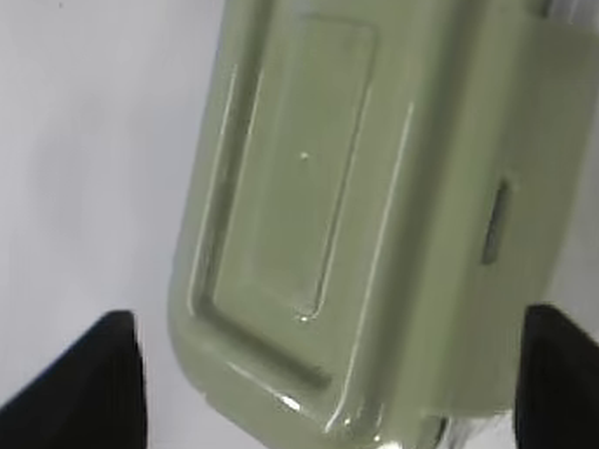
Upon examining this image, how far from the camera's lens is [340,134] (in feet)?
0.645

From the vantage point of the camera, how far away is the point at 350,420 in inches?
7.60

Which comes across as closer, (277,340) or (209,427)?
(277,340)

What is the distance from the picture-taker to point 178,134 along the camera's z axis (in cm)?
34.5

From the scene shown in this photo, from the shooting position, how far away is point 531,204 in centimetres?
18.6

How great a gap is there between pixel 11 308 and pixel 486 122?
1.131ft

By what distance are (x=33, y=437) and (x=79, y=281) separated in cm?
32.7

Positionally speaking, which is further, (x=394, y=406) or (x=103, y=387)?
(x=394, y=406)

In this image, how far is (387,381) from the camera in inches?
7.33

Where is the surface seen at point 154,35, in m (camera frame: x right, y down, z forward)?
(-0.061, -0.079, 0.359)

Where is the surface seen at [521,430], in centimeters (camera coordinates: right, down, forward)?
(2.9, 2.7, 11.3)

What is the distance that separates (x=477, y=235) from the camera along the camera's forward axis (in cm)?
17.9

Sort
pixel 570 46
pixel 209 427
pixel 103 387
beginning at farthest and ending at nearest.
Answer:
pixel 209 427 → pixel 570 46 → pixel 103 387

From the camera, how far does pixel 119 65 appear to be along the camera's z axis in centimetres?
37.9

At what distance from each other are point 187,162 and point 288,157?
0.134 m

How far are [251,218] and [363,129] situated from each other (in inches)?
1.79

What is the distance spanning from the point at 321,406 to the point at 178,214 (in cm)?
16.2

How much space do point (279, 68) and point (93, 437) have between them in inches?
5.29

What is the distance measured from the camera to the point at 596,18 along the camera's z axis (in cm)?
21.3

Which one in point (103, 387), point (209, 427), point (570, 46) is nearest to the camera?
point (103, 387)

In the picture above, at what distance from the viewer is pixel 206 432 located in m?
0.328

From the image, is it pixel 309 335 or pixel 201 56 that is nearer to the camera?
pixel 309 335

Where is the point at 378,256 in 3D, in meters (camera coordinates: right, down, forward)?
(0.017, 0.007, 0.186)
